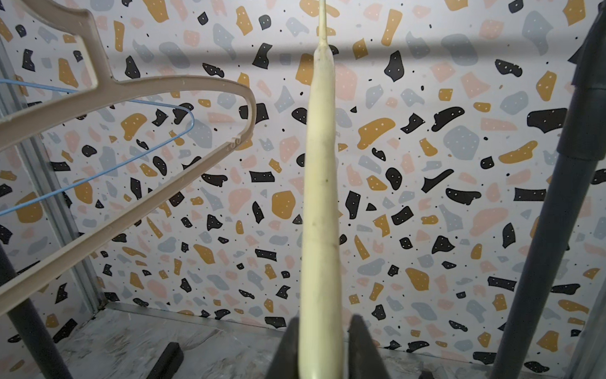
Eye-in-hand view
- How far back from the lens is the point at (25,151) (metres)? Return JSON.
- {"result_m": 0.672}
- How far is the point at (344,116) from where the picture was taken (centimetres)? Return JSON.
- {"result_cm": 47.2}
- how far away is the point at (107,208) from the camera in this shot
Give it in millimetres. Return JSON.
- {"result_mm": 732}
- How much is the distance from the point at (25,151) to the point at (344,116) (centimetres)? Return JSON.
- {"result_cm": 71.4}
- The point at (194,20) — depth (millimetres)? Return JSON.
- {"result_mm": 493}
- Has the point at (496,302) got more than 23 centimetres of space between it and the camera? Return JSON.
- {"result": true}
